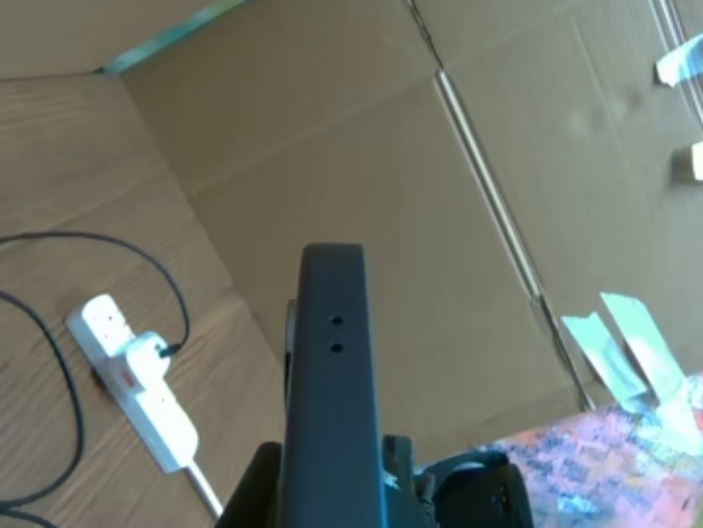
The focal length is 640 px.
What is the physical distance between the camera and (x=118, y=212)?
32.14 inches

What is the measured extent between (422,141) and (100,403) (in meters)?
0.574

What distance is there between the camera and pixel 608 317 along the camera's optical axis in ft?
3.265

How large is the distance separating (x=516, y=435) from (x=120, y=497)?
2.255ft

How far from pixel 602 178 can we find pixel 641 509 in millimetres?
586

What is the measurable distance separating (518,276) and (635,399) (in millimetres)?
287

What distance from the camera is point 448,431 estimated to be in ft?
3.585

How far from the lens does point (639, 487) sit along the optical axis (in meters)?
1.092

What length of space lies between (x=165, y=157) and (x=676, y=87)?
76.5 centimetres

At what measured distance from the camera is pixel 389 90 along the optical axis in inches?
36.68

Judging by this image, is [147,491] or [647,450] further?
[647,450]

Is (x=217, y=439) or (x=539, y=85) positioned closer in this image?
(x=217, y=439)

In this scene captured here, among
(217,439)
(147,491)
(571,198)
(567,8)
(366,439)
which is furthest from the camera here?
(571,198)

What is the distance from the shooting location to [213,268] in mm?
1013

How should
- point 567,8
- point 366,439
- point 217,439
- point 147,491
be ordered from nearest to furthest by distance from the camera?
1. point 366,439
2. point 147,491
3. point 217,439
4. point 567,8

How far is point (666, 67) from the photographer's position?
88.3cm

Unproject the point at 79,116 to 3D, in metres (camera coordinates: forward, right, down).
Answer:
(0.821, -0.359, -0.194)

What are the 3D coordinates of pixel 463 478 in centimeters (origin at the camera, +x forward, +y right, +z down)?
(30.3, 5.3, 10.1)

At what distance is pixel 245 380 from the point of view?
95.5 centimetres

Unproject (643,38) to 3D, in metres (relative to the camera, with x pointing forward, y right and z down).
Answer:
(0.879, 0.405, -0.314)

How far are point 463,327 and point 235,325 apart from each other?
0.364 metres

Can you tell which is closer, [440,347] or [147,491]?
[147,491]

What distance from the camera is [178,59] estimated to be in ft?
3.091
